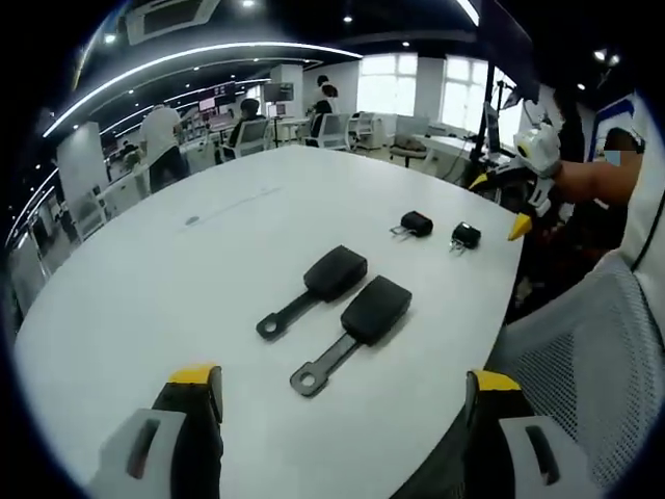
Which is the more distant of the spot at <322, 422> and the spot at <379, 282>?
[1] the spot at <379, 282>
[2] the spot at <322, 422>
1
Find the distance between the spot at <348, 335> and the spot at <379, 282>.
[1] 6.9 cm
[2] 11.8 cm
1
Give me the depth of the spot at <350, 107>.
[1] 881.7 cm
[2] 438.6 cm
2
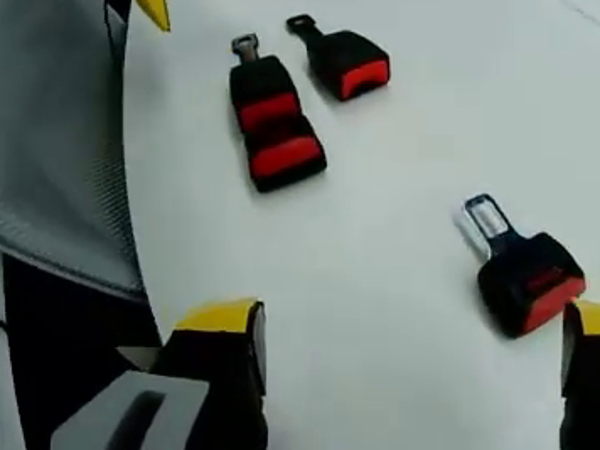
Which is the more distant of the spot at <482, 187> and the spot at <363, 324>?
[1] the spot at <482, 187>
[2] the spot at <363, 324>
1
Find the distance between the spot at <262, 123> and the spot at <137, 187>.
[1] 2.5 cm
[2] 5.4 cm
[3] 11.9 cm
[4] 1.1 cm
3
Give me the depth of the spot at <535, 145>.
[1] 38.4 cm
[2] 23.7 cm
2
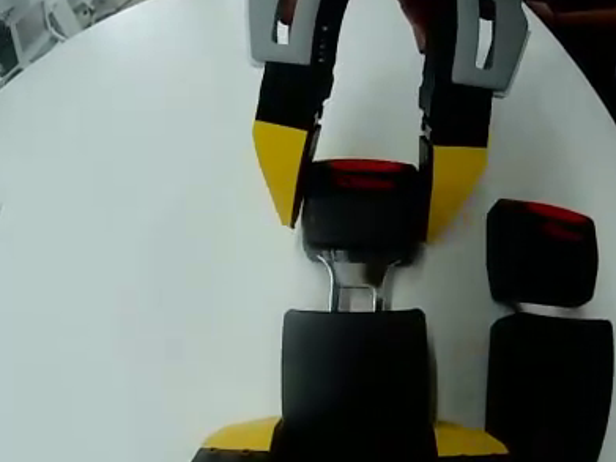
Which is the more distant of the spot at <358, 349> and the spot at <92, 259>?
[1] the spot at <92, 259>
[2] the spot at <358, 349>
1
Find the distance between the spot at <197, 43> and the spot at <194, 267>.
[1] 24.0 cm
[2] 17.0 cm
1
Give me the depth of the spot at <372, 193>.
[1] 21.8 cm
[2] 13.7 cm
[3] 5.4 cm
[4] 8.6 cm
2
